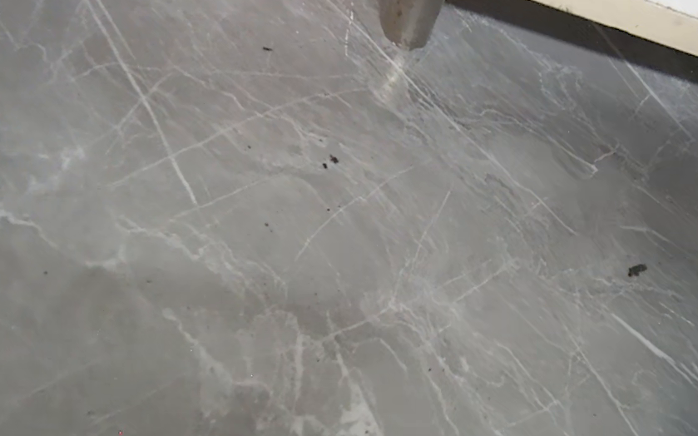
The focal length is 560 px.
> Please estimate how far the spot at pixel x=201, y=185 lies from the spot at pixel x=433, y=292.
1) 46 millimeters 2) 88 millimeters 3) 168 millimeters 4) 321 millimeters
2) 88 millimeters
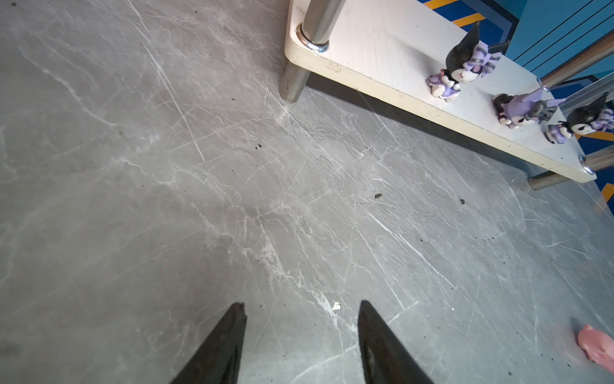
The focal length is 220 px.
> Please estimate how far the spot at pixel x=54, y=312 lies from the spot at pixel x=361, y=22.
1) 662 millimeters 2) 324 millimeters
2) 324 millimeters
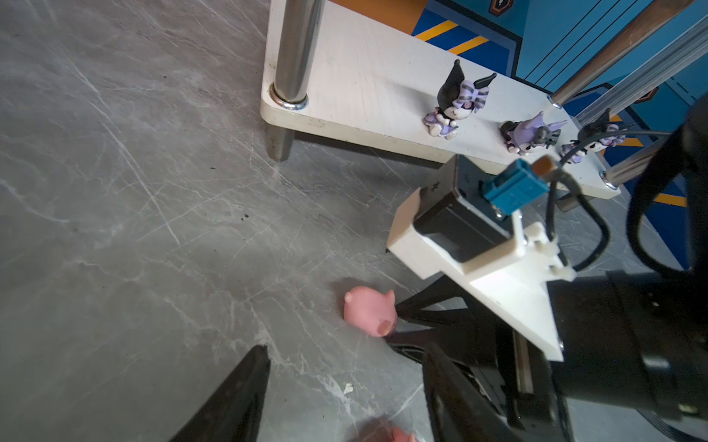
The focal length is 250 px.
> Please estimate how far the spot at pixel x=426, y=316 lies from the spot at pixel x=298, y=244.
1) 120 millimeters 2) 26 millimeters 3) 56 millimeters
1) 120 millimeters
